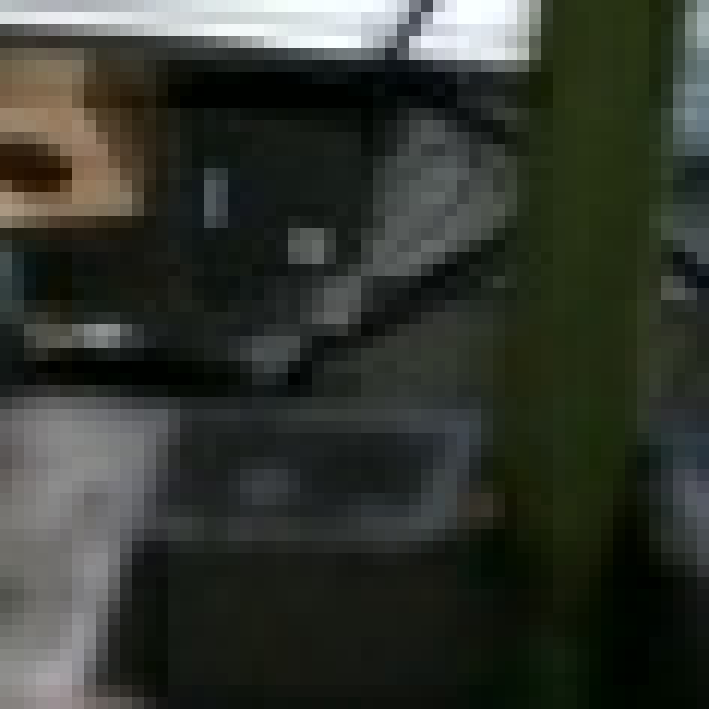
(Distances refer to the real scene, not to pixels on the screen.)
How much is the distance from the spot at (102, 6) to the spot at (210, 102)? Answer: 0.89 metres
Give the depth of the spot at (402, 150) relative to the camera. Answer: 1.57 metres
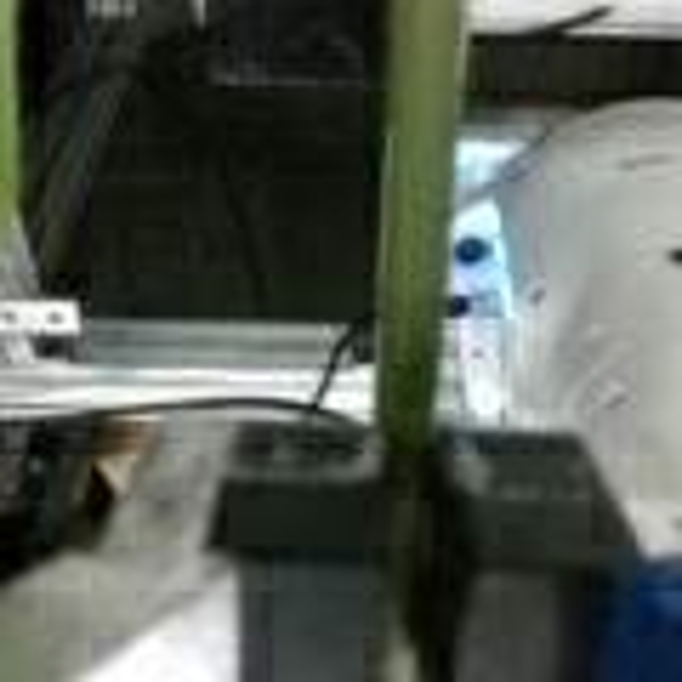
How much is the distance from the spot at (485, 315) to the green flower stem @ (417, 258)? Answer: 0.38 metres
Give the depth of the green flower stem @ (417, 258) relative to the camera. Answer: 0.07 metres
